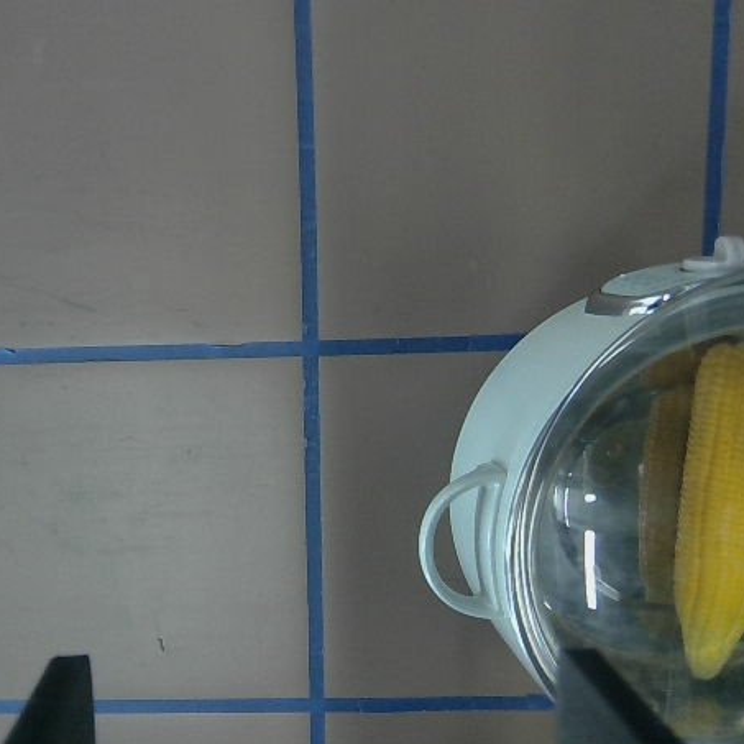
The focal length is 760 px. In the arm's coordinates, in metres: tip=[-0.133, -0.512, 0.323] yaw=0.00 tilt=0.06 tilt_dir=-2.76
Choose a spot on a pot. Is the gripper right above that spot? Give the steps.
Pot: at (501, 477)
Going straight down, the gripper lands at: (306, 423)
Gap right in the image ≈ 0.090 m
Gap up in the image ≈ -0.005 m
Image right, in the arm's axes = (cos(yaw), sin(yaw)) = (cos(0.00), sin(0.00)) = (1.000, 0.000)
Image up, in the arm's axes = (-sin(yaw), cos(yaw)) = (0.000, 1.000)
Move = gap right · image right + gap up · image up = 0.090 · (1.000, 0.000) + (-0.005) · (0.000, 1.000) = (0.090, -0.005) m
Goal = tip + move = (-0.133, -0.512) + (0.090, -0.005) = (-0.043, -0.517) m
Length of the move = √(0.090² + (-0.005)²) = 0.090 m
Lined up (within 0.02 m)? 0.090 ≥ 0.02, so no
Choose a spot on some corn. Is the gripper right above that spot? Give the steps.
Corn: at (723, 542)
Going straight down, the gripper lands at: (306, 423)
Gap right in the image ≈ 0.212 m
Gap up in the image ≈ -0.046 m
Image right, in the arm's axes = (cos(yaw), sin(yaw)) = (cos(0.00), sin(0.00)) = (1.000, 0.000)
Image up, in the arm's axes = (-sin(yaw), cos(yaw)) = (0.000, 1.000)
Move = gap right · image right + gap up · image up = 0.212 · (1.000, 0.000) + (-0.046) · (0.000, 1.000) = (0.212, -0.046) m
Goal = tip + move = (-0.133, -0.512) + (0.212, -0.046) = (0.079, -0.558) m
Length of the move = √(0.212² + (-0.046)²) = 0.217 m
Lined up (within 0.02 m)? 0.217 ≥ 0.02, so no
